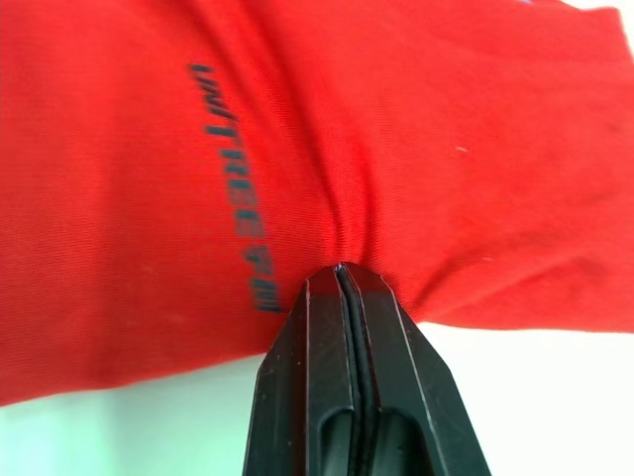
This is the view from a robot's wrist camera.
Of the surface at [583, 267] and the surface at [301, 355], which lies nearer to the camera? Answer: The surface at [301, 355].
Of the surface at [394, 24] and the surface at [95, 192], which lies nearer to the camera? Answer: The surface at [95, 192].
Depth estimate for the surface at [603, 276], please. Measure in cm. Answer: 10.6 cm.
